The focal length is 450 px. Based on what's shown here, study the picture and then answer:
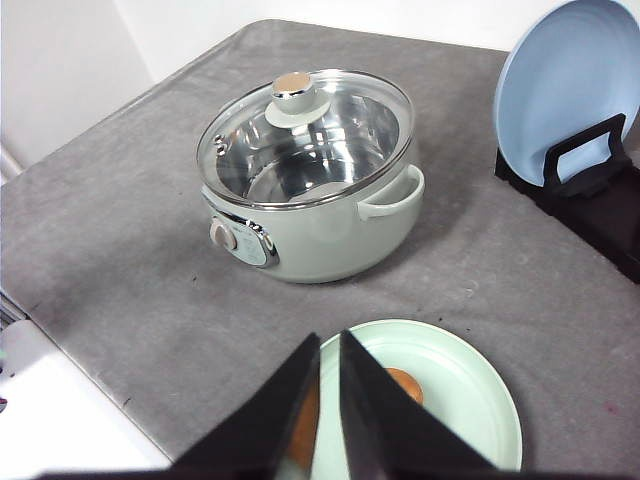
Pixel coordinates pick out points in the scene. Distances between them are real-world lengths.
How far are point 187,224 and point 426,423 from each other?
601 mm

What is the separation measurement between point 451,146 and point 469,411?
38.0 cm

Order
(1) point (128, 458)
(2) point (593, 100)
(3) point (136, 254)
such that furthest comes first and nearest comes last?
(3) point (136, 254)
(2) point (593, 100)
(1) point (128, 458)

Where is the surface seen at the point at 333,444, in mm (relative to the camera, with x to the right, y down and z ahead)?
(4, 179, 396)

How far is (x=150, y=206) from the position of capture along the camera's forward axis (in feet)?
2.232

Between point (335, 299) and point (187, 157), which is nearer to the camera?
point (335, 299)

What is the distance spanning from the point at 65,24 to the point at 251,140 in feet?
3.795

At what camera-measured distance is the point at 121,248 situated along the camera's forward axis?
2.065 feet

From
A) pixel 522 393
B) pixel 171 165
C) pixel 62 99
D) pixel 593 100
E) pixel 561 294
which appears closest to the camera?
pixel 522 393

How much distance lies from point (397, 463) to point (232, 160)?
0.495 metres

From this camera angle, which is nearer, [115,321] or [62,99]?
[115,321]

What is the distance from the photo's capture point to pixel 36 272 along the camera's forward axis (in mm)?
630

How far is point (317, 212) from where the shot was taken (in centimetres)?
42.5

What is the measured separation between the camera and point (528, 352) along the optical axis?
0.425 m

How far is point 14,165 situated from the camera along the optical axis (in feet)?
4.540

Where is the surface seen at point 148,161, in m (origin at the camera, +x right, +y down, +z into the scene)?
(-0.303, -0.130, 0.763)

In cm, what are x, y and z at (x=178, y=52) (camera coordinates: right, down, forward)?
(-46.8, -58.1, 141.7)

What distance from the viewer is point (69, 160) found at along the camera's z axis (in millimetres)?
813

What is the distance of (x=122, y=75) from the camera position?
1.521 meters

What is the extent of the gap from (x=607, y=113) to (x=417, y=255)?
0.279m

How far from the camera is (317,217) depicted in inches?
16.86

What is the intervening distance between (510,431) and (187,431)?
0.958 feet

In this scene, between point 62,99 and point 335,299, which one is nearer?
point 335,299
